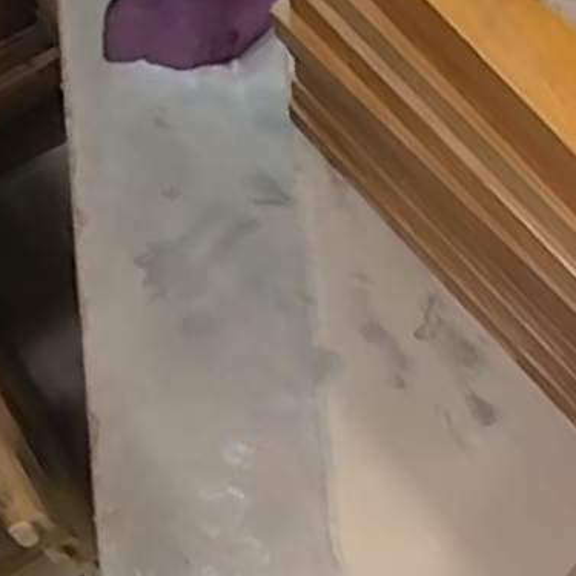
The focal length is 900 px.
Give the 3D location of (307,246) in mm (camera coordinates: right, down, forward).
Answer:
(16, -32, 701)

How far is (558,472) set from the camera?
61.8cm

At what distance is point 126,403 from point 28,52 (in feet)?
2.16

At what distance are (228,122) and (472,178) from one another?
0.28 meters

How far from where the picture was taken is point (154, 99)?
0.77 m

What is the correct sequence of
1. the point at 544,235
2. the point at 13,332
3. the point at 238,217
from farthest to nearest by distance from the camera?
1. the point at 13,332
2. the point at 238,217
3. the point at 544,235

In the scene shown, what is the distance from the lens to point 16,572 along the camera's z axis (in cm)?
109.1

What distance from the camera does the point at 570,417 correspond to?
2.063 feet

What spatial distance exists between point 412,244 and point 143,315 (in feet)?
0.69

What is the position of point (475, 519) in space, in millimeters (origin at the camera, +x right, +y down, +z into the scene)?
(130, 160, 609)

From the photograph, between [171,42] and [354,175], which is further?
[171,42]

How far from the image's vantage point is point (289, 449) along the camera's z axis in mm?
649

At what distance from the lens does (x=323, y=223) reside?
0.70 m

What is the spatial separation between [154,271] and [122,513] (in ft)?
0.61

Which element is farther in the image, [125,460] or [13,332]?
[13,332]

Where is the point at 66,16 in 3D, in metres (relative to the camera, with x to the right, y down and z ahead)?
(-0.188, -0.231, 0.800)

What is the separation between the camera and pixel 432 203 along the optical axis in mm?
605

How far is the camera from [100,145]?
29.65 inches

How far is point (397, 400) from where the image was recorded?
650 mm

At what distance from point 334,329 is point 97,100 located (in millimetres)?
284

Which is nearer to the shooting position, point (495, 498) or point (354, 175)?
point (495, 498)

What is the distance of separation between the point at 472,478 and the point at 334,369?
0.13 m

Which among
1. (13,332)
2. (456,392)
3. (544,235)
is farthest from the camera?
(13,332)
